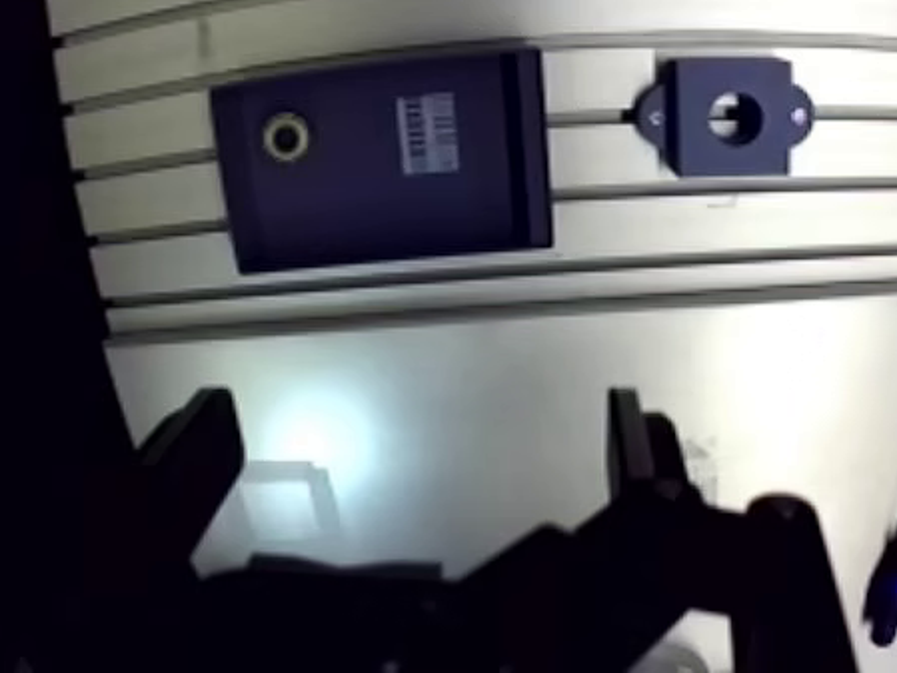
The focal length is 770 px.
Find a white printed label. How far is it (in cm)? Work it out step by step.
Location: (426, 112)
Opposite edges: (424, 94), (431, 171)
Size in pixels = sqrt((431 - 424)^2 + (171 - 94)^2) = 77 px
Physical size: about 5.0 cm
Distance from the camera = focal length * physical size / size in pixels = 770 * 5.0 / 77 = 50.0 cm
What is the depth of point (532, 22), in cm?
45.4
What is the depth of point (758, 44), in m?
0.467
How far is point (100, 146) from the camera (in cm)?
46.4
